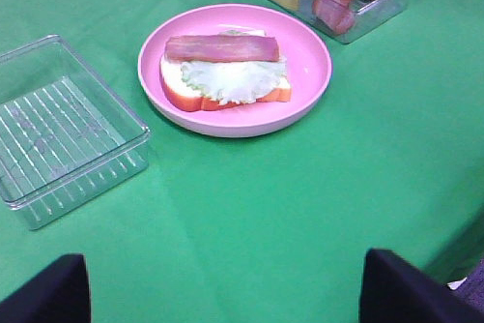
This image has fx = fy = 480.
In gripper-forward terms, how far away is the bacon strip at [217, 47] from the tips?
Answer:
44.2 centimeters
